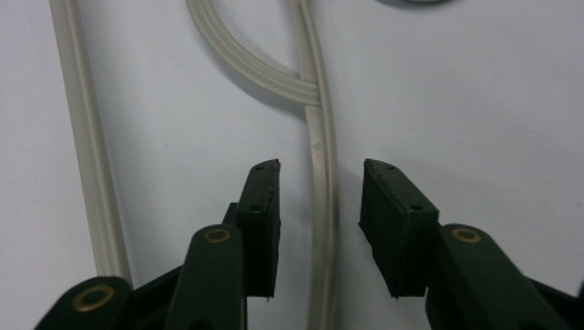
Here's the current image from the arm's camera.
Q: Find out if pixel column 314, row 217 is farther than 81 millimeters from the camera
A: Yes.
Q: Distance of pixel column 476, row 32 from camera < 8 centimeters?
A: No.
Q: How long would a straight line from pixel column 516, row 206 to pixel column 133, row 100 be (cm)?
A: Around 15.6 centimeters.
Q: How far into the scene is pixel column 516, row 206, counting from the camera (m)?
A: Around 0.111 meters.
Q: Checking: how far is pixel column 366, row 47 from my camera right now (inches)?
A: Around 5.0 inches.
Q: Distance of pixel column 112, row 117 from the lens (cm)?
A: Around 13.1 centimeters.
